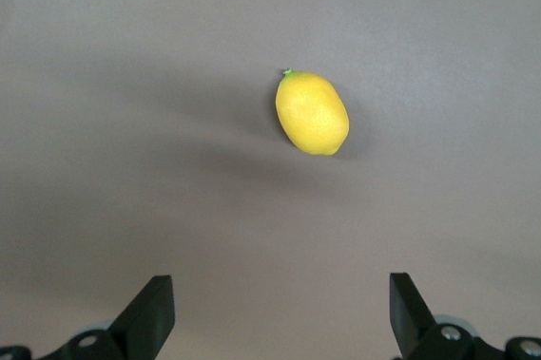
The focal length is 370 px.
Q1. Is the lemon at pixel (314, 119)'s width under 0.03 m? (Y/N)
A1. N

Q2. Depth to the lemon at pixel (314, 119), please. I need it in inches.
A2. 13.4 in

